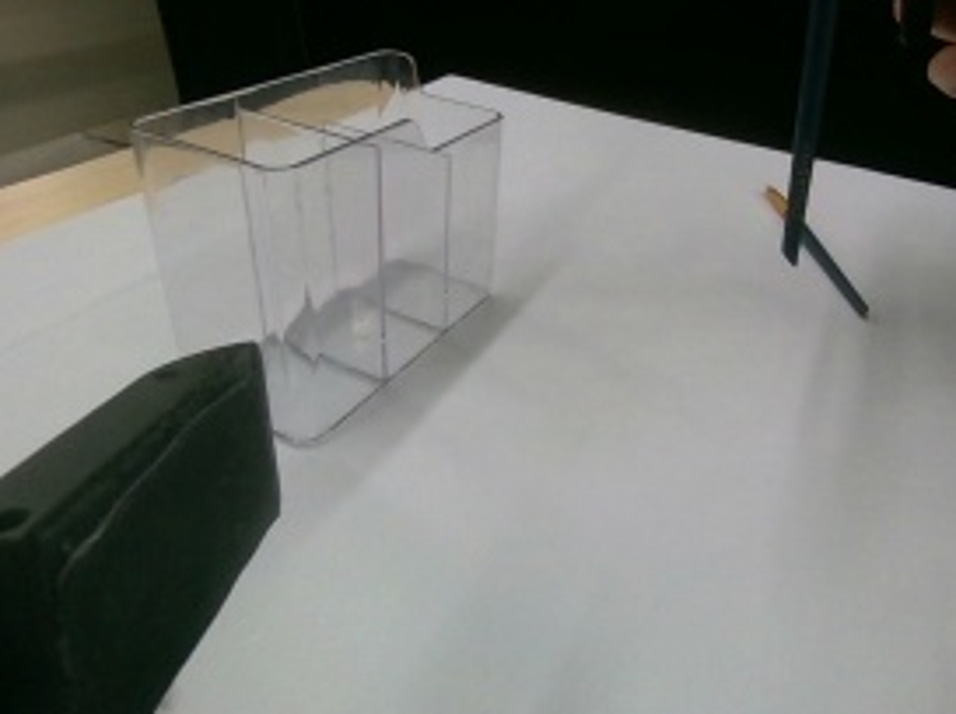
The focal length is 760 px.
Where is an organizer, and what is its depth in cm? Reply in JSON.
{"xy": [323, 173], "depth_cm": 22.0}
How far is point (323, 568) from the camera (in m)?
0.218
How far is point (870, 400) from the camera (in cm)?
31.5
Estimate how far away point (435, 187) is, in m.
0.277
